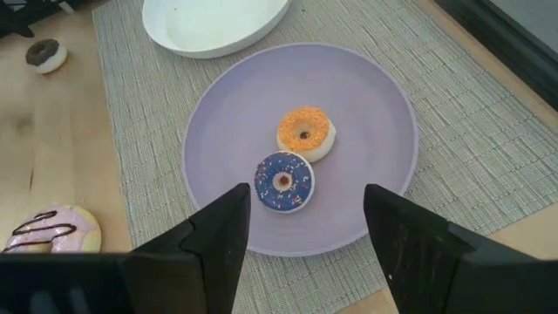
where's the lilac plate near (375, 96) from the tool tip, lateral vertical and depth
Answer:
Right: 76 mm, up: 18 mm, forward: 161 mm
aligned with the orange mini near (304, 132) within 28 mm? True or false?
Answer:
True
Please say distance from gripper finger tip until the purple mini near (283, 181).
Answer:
About 117 mm
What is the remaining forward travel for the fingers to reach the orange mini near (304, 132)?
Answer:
About 139 mm
